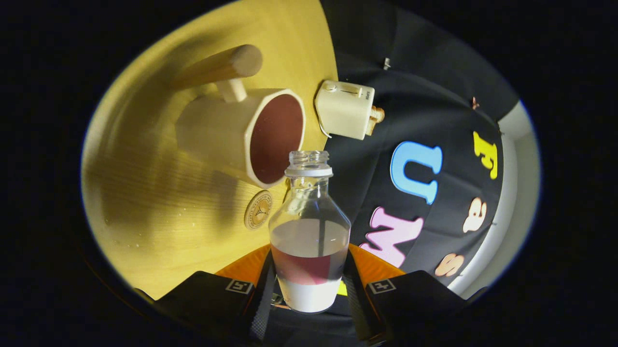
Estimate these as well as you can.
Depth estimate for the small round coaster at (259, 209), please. 0.262 m.
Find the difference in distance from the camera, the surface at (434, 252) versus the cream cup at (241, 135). 0.516 m.
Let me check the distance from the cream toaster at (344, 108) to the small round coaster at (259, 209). 0.356 m.
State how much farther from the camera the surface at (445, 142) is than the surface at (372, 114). 0.213 m.
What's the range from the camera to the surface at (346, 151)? 0.744 m.
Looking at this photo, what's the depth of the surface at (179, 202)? 0.120 m.
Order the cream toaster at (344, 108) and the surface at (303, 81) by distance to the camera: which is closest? The surface at (303, 81).
